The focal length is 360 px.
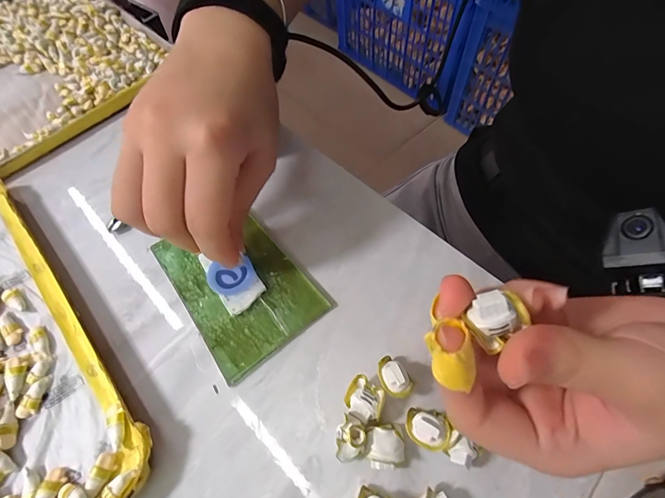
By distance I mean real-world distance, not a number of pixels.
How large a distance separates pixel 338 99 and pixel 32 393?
3.673 ft

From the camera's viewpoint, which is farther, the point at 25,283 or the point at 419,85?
the point at 419,85

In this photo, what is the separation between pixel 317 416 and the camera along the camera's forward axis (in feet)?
0.60

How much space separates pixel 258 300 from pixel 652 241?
0.20m

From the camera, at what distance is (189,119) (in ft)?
0.49

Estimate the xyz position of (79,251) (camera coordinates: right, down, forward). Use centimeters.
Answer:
(-16.8, 0.2, 23.6)

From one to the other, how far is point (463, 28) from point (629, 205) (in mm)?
989

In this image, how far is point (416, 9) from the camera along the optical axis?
116.2cm

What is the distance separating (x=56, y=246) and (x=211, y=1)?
0.18m

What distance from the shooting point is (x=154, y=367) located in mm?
197

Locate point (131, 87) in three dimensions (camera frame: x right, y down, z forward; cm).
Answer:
(-16.7, -13.5, 29.8)

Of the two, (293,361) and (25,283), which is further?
(25,283)

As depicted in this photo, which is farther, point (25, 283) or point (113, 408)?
point (25, 283)

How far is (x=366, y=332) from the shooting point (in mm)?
203

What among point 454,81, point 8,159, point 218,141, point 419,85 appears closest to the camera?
point 218,141

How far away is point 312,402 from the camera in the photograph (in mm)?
187

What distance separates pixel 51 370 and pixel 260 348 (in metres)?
0.11

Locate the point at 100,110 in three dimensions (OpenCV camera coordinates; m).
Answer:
(-0.188, -0.112, 0.288)

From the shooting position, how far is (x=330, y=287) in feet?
0.71

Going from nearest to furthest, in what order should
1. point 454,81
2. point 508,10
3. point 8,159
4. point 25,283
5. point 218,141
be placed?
point 218,141, point 25,283, point 8,159, point 508,10, point 454,81

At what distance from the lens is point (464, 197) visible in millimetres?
391

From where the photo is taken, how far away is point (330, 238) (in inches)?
9.26

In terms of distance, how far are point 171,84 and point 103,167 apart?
15.7 centimetres
